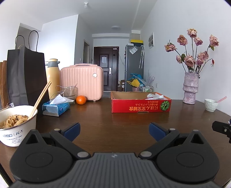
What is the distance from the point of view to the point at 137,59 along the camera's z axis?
3131 millimetres

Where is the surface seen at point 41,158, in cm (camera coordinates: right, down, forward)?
(-4.4, 3.7, 4.5)

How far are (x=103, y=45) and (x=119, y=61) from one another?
1083 mm

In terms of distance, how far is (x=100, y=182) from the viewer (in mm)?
37

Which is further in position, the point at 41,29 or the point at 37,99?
the point at 41,29

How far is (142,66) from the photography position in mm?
3176

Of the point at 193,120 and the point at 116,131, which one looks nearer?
the point at 116,131

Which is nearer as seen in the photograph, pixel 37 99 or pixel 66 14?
pixel 37 99

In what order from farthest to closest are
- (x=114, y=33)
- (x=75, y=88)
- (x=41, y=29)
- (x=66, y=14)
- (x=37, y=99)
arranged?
(x=114, y=33)
(x=41, y=29)
(x=66, y=14)
(x=75, y=88)
(x=37, y=99)

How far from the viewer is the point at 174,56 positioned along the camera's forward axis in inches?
50.88

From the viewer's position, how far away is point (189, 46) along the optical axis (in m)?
0.918

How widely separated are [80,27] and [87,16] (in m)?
0.440

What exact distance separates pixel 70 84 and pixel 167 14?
1.834 m

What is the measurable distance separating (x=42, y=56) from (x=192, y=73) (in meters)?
1.003

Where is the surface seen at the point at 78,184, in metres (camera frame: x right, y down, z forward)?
(-0.016, 0.039, 0.034)

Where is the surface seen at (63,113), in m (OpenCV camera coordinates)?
(-0.256, 0.087, 0.493)

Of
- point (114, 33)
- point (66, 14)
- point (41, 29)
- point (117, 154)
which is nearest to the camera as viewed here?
point (117, 154)

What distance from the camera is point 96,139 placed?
12.28 inches

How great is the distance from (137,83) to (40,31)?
11.744ft

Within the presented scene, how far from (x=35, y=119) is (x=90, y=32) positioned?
4674mm

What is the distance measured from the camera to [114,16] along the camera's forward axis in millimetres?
2689

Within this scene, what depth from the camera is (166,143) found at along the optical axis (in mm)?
69

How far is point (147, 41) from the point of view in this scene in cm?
258.1
